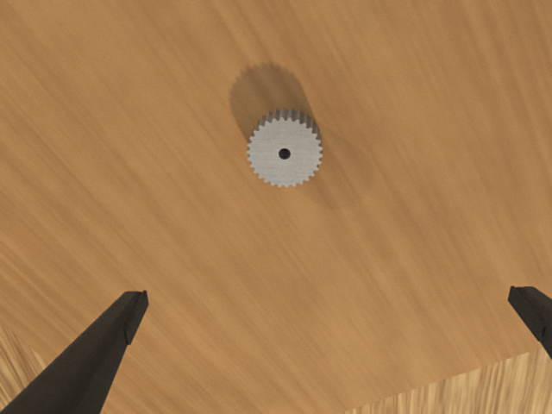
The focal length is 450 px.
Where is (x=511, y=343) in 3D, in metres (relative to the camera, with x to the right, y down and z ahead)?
(0.137, 0.079, 0.263)

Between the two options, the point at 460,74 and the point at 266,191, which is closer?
the point at 460,74

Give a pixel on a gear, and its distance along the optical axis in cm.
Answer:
(291,137), 19.5 cm

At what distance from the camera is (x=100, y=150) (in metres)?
0.219

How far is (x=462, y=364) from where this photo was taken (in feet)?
0.899

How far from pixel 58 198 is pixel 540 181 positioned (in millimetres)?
238

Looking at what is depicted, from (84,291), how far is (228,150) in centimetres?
12.9

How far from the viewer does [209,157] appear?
21.7 cm

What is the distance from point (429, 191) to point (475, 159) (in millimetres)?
25

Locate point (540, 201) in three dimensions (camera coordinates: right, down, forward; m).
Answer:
(0.127, -0.003, 0.217)

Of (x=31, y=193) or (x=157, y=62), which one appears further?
(x=31, y=193)

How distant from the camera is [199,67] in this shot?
0.644 feet

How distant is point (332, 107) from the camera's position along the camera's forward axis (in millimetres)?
201

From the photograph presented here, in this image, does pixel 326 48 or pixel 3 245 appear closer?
pixel 326 48

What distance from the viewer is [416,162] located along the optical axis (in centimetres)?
21.1

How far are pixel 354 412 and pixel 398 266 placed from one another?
0.408 ft

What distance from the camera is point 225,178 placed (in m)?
0.222

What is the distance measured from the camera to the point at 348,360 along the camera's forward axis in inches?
10.98
